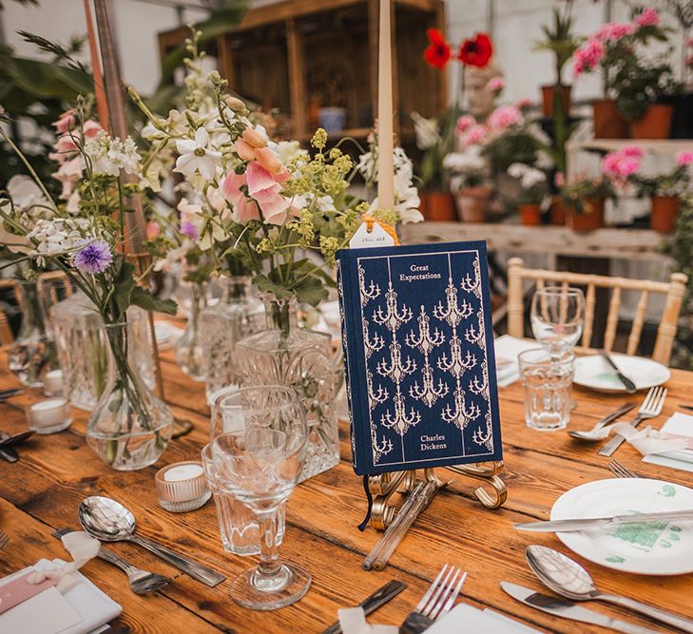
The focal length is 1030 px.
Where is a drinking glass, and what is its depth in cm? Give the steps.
Pixel: (263, 485)
Edges: (259, 388), (269, 608)
Size in pixels = √((269 − 259)² + (608 − 388)²) = 220 px
Physical size ≈ 19.0 cm
Depth = focal length × physical size / size in pixels = 1030 × 19.0 / 220 = 89.0 cm
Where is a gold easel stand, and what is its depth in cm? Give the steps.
Pixel: (409, 482)
Edges: (373, 497), (501, 478)
Size in pixels = √((501 − 373)² + (497 − 478)²) = 129 px
Physical size ≈ 12.5 cm
Depth = focal length × physical size / size in pixels = 1030 × 12.5 / 129 = 99.8 cm
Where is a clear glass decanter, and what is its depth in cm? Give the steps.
Pixel: (297, 374)
Edges: (264, 297), (335, 465)
Size in pixels = √((335 − 264)² + (465 − 297)²) = 182 px
Physical size ≈ 19.1 cm
Depth = focal length × physical size / size in pixels = 1030 × 19.1 / 182 = 108.1 cm
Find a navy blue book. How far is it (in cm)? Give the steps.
Pixel: (419, 355)
Edges: (410, 247), (429, 466)
Size in pixels = √((429 − 410)² + (466 − 247)²) = 220 px
Physical size ≈ 20.7 cm
Depth = focal length × physical size / size in pixels = 1030 × 20.7 / 220 = 96.9 cm
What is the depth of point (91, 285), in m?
1.10
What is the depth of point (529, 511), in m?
0.97
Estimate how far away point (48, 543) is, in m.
0.97
